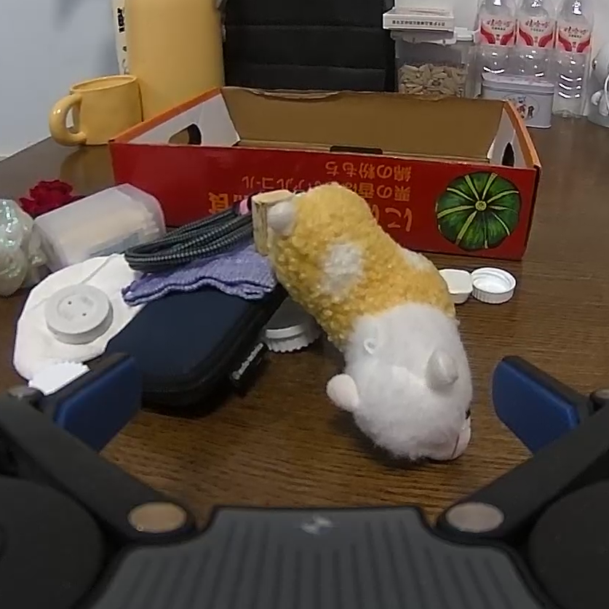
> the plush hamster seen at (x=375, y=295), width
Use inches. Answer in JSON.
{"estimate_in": 2.3}
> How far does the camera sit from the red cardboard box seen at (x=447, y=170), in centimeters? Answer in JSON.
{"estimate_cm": 36.1}
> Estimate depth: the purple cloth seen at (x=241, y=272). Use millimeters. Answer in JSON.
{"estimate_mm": 265}
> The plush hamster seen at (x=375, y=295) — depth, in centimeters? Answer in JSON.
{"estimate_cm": 23.7}
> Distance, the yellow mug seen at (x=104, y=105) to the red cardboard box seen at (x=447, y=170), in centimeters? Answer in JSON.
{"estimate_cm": 47.8}
